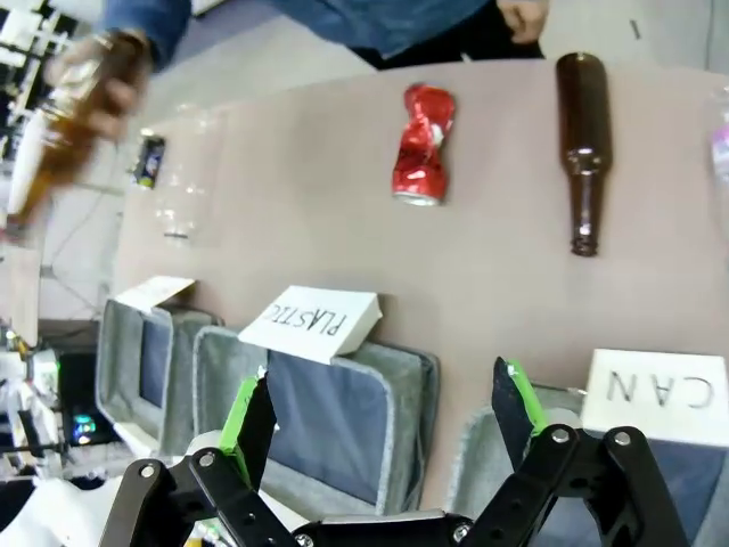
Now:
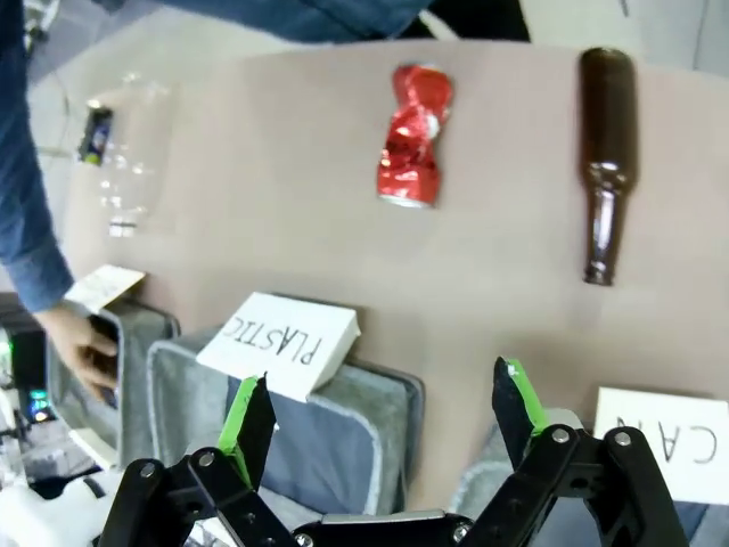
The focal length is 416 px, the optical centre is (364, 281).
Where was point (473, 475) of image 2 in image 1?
[474, 422]
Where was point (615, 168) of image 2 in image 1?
[590, 152]
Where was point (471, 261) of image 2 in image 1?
[475, 247]
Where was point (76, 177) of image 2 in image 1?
[131, 197]
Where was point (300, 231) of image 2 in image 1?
[331, 233]
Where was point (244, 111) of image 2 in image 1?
[282, 134]
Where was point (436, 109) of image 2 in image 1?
[441, 120]
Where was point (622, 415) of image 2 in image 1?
[616, 370]
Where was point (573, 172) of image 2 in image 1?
[557, 161]
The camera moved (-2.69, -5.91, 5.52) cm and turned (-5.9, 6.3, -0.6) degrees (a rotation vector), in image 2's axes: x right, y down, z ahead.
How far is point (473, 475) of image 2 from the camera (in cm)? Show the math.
Match in image 1: (474, 422)
Lens distortion: too large to triangulate
Estimated depth: about 26.4 cm
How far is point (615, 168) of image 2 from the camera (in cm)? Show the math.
Match in image 1: (590, 152)
Lens distortion: too large to triangulate
Estimated depth: about 26.7 cm
